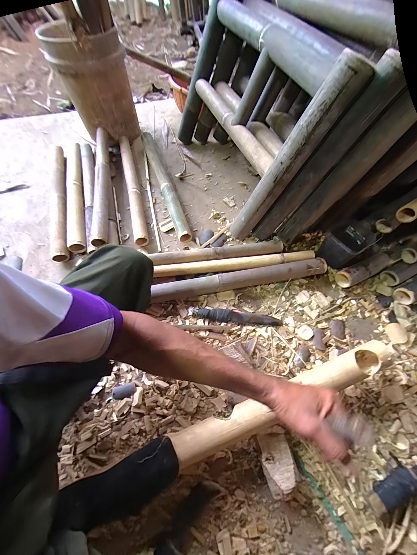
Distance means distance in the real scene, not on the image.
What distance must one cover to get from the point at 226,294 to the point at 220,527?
537 millimetres

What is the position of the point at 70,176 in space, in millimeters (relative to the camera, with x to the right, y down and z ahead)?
(-588, -431, 879)

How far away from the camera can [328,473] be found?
484 mm

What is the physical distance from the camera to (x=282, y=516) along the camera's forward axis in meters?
0.46

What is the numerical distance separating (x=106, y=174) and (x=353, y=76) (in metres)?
0.81

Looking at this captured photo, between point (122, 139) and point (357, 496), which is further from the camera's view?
point (122, 139)

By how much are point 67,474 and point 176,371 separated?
0.45 metres

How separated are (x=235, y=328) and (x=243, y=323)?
32 millimetres

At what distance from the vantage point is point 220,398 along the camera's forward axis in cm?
55.2

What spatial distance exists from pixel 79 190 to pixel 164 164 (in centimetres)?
38.6

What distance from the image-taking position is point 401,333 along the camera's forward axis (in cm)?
60.0

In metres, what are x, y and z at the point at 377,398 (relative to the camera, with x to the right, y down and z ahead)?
(0.449, 0.321, 0.548)

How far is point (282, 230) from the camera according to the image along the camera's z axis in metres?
0.73

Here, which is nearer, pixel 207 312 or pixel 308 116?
pixel 308 116

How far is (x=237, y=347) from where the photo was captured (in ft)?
1.81

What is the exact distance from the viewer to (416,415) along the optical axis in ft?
1.72

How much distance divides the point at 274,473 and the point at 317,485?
119 mm

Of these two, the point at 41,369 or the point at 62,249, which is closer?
the point at 41,369

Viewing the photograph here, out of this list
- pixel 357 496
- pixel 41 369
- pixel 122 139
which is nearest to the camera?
pixel 41 369

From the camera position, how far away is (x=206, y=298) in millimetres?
669

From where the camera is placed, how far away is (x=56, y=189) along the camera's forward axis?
2.873 feet

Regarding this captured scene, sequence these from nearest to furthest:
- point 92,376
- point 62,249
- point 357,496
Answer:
point 92,376
point 357,496
point 62,249

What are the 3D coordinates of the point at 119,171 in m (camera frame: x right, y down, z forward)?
(-0.424, -0.507, 0.990)
